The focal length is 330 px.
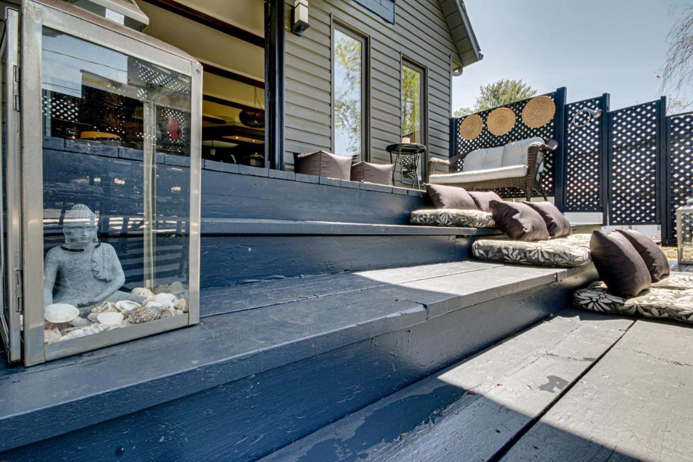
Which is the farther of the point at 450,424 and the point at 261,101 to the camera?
the point at 261,101

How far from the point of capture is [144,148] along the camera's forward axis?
72 centimetres

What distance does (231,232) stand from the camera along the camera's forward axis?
1.16 metres

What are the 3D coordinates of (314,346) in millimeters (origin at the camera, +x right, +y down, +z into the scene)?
(-68, 242, 693)

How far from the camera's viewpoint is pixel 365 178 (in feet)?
10.8

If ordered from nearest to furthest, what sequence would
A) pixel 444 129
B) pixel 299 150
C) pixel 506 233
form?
pixel 506 233, pixel 299 150, pixel 444 129

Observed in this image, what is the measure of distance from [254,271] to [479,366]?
0.86 m

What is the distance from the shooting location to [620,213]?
14.5ft

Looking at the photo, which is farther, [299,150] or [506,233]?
[299,150]

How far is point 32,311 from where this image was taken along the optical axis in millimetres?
529

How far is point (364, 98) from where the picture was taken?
3.99 meters

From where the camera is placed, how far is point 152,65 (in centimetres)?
67

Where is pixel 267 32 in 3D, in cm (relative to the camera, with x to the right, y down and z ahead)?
(-71, -179, 299)

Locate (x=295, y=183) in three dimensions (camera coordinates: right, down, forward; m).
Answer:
(-0.27, -0.25, 1.77)

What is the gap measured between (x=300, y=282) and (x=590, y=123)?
5.05 metres

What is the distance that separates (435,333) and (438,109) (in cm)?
464

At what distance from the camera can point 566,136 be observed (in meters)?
4.61

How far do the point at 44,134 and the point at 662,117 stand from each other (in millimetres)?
5869

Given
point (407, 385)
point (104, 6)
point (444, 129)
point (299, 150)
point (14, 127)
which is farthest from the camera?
point (444, 129)

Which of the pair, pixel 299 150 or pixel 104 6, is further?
pixel 299 150

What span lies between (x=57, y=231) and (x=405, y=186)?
395 cm

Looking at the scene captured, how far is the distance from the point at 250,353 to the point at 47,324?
34cm

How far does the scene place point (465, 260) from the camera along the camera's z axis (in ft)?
6.89
